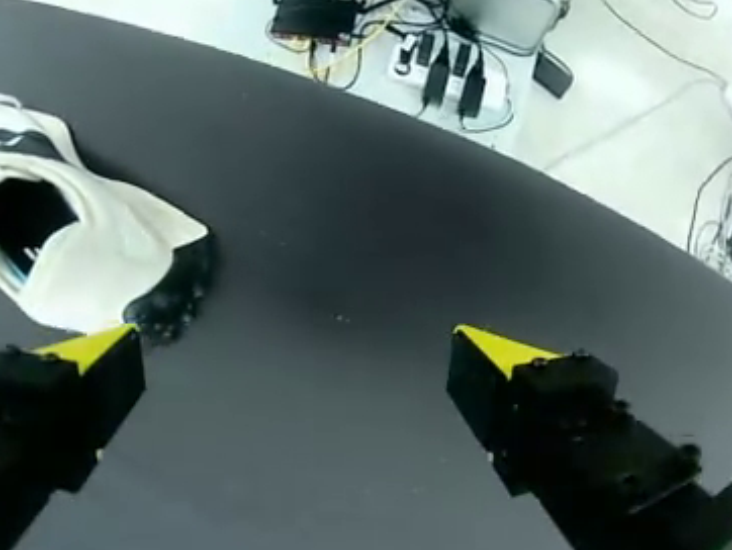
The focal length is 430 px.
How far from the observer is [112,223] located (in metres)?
0.17

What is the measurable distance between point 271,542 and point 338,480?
2.83 inches

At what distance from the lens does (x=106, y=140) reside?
25.4 centimetres

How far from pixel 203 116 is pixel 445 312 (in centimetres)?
19.8

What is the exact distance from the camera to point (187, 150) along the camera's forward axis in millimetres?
252

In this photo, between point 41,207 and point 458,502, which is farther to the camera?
point 458,502

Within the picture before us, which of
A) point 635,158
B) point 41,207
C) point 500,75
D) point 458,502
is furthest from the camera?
point 635,158

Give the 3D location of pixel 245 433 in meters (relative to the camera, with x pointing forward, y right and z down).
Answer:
(0.250, -0.070, 0.103)

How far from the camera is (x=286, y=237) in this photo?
250mm

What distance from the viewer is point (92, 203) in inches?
6.66

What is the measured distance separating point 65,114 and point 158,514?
0.32 meters

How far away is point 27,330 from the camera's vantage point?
25.5cm

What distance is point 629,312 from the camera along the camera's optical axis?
24.4 cm

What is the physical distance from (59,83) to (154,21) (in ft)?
3.54

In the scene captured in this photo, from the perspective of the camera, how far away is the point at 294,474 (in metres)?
0.25

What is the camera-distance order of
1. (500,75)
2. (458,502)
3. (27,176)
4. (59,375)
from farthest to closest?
(500,75) > (458,502) > (27,176) > (59,375)

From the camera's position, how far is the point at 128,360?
0.09 meters

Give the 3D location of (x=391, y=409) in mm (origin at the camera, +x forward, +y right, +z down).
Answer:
(248, 17, 81)

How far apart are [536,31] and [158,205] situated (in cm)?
88.9

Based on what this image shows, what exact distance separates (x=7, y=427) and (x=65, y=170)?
17.7 cm

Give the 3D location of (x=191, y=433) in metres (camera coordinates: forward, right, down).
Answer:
(0.251, -0.108, 0.109)

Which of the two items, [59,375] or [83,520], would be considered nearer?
[59,375]

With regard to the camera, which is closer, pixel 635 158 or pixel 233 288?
pixel 233 288
